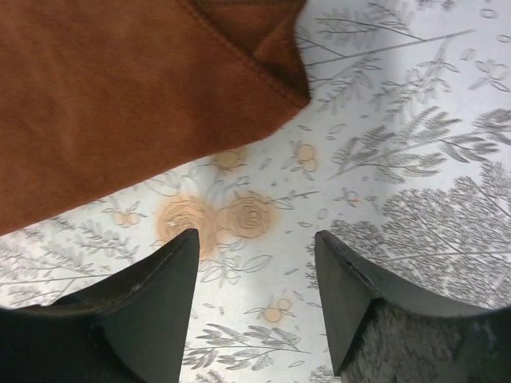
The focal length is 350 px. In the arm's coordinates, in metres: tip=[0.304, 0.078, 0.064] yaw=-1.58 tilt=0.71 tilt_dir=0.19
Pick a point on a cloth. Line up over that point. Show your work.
Cloth: pixel (490, 246)
Spot straight below the gripper: (274, 204)
Error right in the image ≈ 0.124 m
Error up in the image ≈ -0.020 m
Image right, in the arm's axes = (cos(yaw), sin(yaw)) = (cos(-1.58), sin(-1.58)) = (-0.009, -1.000)
Image up, in the arm's axes = (-sin(yaw), cos(yaw)) = (1.000, -0.009)
Move = error right * image right + error up * image up = 0.124 * (-0.009, -1.000) + (-0.020) * (1.000, -0.009) = (-0.021, -0.124) m
Target = tip + move = (0.304, 0.078) + (-0.021, -0.124) = (0.283, -0.046) m
Distance to move = sqrt((-0.021)^2 + (-0.124)^2) = 0.126 m
Lined up to begin with (within 0.02 m)? 0.126 >= 0.02, so no
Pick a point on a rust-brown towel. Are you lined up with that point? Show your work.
Rust-brown towel: pixel (81, 93)
Spot straight below the gripper: (274, 204)
Error right in the image ≈ -0.117 m
Error up in the image ≈ 0.067 m
Image right, in the arm's axes = (cos(yaw), sin(yaw)) = (cos(-1.58), sin(-1.58)) = (-0.009, -1.000)
Image up, in the arm's axes = (-sin(yaw), cos(yaw)) = (1.000, -0.009)
Move = error right * image right + error up * image up = -0.117 * (-0.009, -1.000) + 0.067 * (1.000, -0.009) = (0.068, 0.116) m
Target = tip + move = (0.304, 0.078) + (0.068, 0.116) = (0.372, 0.194) m
Distance to move = sqrt(0.068^2 + 0.116^2) = 0.134 m
Lined up (within 0.02 m)? 0.134 >= 0.02, so no
